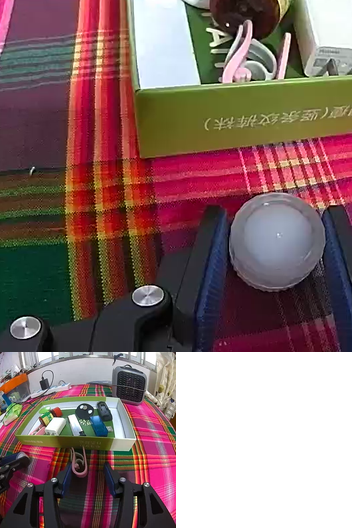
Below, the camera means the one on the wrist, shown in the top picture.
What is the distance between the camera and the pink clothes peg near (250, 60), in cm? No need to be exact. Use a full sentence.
The camera sees the pink clothes peg near (250, 60) at a depth of 15 cm.
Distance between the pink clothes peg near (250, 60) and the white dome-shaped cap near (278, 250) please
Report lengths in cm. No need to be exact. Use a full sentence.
In the real scene, the pink clothes peg near (250, 60) and the white dome-shaped cap near (278, 250) are separated by 8 cm, point to point.
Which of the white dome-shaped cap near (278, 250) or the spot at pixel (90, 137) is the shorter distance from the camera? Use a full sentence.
Of the white dome-shaped cap near (278, 250) and the spot at pixel (90, 137), the shallower in depth is the white dome-shaped cap near (278, 250).
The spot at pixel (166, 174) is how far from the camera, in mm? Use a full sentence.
The distance between the lens and the spot at pixel (166, 174) is 140 mm.
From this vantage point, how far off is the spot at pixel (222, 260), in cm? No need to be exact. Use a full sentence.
The spot at pixel (222, 260) sits 11 cm from the camera.
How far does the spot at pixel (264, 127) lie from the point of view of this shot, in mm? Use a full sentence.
The camera is separated from the spot at pixel (264, 127) by 135 mm.
